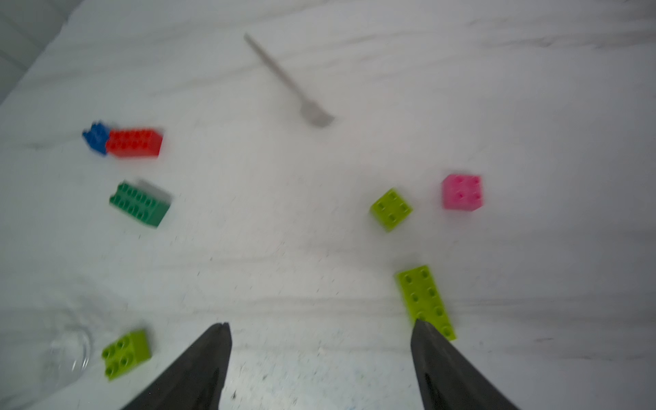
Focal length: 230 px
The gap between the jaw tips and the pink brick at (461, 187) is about 223 millimetres.
